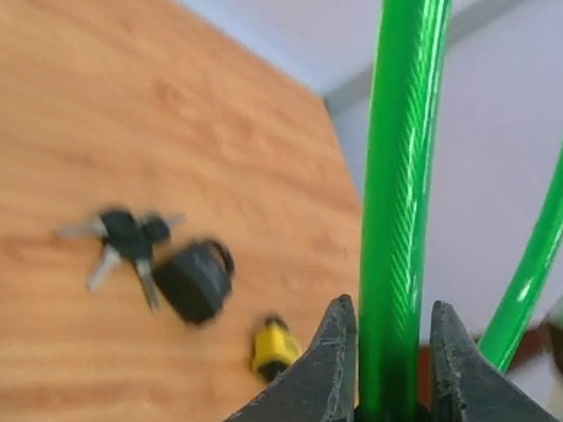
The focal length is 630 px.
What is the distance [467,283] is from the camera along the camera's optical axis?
0.85 meters

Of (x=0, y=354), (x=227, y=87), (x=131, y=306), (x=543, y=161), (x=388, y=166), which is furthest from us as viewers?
(x=543, y=161)

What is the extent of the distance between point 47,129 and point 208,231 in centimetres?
15.4

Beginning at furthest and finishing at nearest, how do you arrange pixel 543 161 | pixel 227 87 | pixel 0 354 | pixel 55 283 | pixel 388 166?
pixel 543 161 → pixel 227 87 → pixel 55 283 → pixel 0 354 → pixel 388 166

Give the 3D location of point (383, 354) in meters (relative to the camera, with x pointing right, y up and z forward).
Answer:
(0.019, -0.027, 0.114)

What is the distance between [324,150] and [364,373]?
0.78m

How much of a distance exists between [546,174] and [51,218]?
637 mm

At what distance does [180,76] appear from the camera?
667 mm

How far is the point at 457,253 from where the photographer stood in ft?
2.87

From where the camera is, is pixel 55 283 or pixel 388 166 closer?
pixel 388 166

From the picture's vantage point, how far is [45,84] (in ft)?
1.65

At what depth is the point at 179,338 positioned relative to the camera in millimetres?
477

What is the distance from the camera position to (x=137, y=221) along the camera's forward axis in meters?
0.49

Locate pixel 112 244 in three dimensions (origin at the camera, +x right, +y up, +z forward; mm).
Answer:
(-113, -24, 462)

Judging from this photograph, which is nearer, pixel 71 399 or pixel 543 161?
pixel 71 399

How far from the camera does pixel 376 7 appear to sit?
2.873 feet

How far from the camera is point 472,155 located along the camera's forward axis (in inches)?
35.02

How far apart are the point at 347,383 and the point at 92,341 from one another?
34.7cm

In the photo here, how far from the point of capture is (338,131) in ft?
3.38

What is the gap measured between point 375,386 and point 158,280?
0.39 metres

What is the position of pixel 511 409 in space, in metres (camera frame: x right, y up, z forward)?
(0.031, -0.027, 0.080)

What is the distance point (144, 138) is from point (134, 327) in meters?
0.18

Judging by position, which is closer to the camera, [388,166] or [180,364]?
[388,166]
